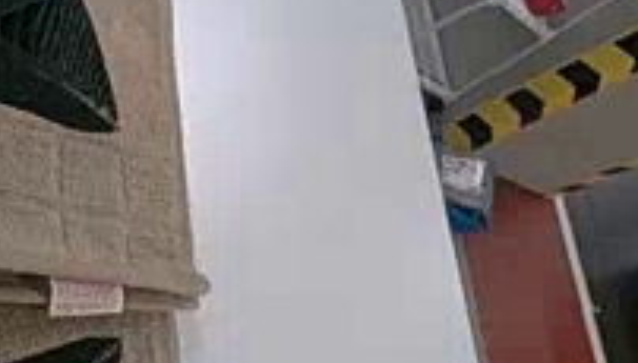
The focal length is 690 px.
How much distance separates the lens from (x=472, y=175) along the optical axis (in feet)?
6.890

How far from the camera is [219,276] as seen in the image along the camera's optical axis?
0.339 metres

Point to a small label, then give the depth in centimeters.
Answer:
[86,298], 25.4 centimeters

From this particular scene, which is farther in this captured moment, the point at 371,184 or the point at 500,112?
the point at 500,112

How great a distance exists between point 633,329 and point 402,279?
3.183m

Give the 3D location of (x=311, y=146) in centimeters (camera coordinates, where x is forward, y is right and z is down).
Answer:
(43.2, -0.4, -2.1)

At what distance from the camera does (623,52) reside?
1965 mm

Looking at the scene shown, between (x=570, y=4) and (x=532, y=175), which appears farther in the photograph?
(x=532, y=175)

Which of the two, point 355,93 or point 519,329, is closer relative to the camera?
point 355,93

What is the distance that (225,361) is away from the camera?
321 millimetres

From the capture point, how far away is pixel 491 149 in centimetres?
239.3

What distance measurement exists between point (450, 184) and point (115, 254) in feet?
6.150

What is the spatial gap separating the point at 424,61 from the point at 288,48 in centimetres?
189.7

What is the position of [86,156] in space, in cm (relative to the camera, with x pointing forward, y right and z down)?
(28.4, -9.3, -1.0)

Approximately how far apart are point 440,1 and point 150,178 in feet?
7.631

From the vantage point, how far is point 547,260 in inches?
108.51

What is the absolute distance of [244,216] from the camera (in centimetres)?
36.8

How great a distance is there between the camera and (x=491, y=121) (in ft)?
7.394
